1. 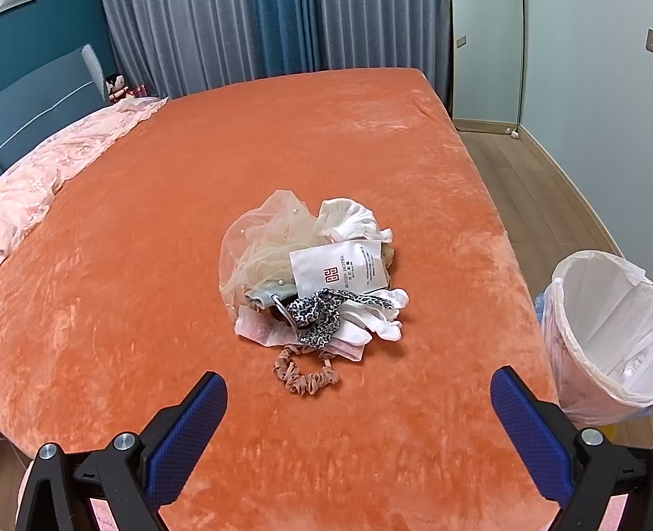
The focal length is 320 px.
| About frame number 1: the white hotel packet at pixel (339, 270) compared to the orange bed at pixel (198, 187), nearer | The white hotel packet |
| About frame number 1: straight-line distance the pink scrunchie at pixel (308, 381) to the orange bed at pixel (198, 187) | 56.4 centimeters |
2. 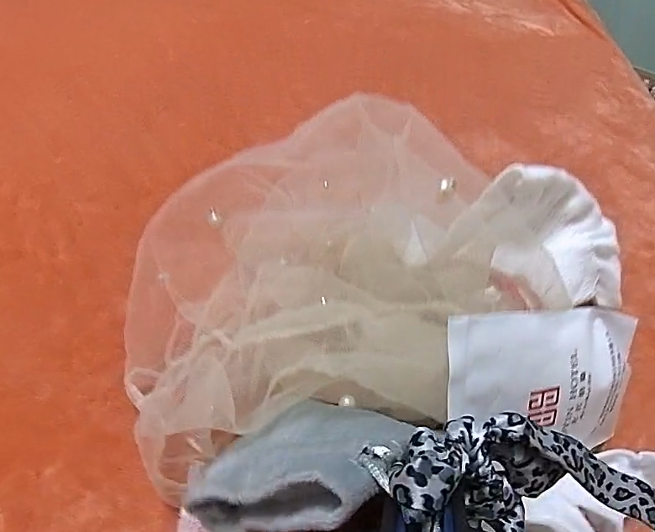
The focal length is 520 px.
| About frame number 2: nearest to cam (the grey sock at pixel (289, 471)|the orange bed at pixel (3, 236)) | The grey sock |
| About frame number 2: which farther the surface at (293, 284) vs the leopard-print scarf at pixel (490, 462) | The surface at (293, 284) |
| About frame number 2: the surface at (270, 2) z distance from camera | 56.5 centimeters |
